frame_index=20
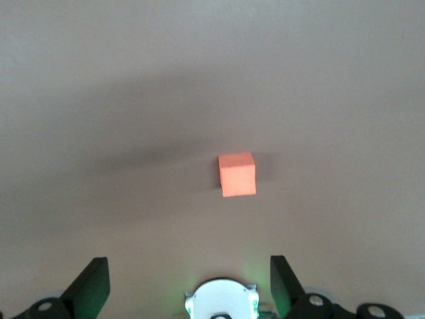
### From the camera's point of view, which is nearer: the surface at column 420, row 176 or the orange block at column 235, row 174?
the orange block at column 235, row 174

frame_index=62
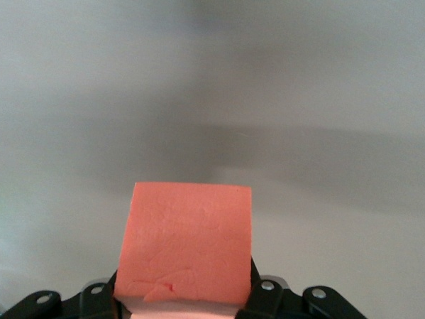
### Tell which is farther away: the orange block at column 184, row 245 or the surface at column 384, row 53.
the surface at column 384, row 53

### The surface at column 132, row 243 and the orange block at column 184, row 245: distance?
2.7cm

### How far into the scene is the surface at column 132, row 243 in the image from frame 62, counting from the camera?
13.8cm

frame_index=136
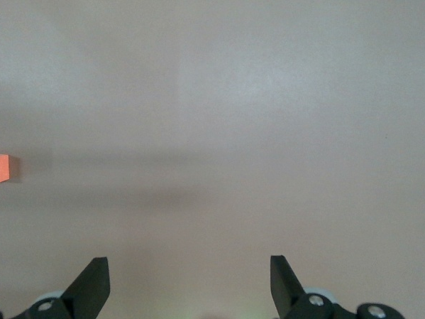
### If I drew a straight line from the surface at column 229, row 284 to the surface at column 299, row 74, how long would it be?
53.6cm

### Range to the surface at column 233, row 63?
60.2cm

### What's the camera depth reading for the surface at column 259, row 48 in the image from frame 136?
59.6cm

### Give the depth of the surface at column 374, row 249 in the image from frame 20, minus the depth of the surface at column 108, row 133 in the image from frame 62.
37.7cm

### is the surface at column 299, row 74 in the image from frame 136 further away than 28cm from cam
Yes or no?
yes

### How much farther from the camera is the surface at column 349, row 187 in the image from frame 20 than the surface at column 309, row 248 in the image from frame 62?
28.8cm

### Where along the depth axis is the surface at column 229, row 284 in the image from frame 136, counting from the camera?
70.2cm

